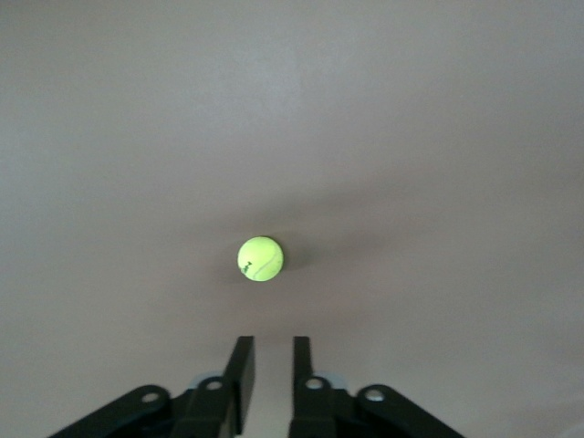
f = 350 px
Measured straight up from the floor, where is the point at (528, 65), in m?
0.000
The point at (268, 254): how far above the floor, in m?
0.050
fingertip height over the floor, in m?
0.389
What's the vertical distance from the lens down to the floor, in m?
0.532
